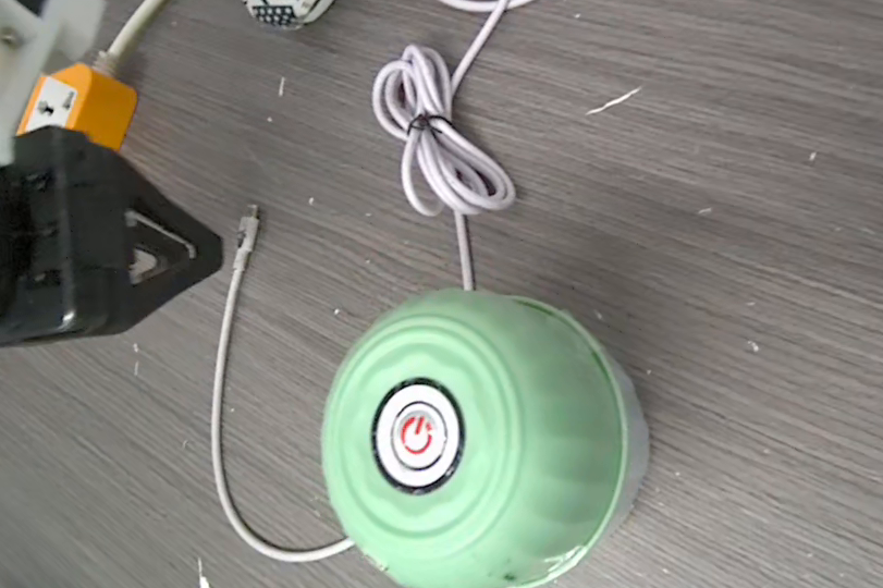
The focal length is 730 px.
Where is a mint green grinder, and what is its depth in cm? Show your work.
Pixel: (483, 428)
Endpoints: (365, 333), (585, 553)
Size in pixels = √((585 − 365)² + (553 − 333)²) = 311 px
Actual size ≈ 8.5 cm
Distance = focal length × actual size / size in pixels = 730 × 8.5 / 311 = 20.0 cm
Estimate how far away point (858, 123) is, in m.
0.271
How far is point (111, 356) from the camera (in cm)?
42.6
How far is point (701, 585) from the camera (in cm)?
26.8
